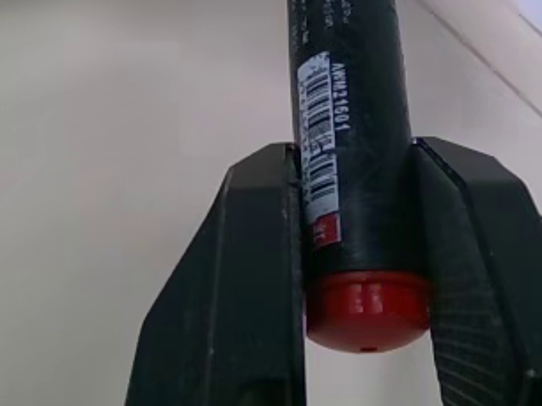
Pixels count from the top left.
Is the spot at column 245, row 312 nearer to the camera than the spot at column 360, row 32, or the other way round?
The spot at column 245, row 312
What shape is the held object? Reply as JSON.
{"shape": "cylinder"}
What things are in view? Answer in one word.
Marker
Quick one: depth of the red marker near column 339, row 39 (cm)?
9.8 cm
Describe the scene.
A black gripper holds a dark cylindrical object with a rounded red end between its two jaws. A white barcode label and some small white print run along the object's side. The background is a plain, pale surface with a thin line near the top right corner.
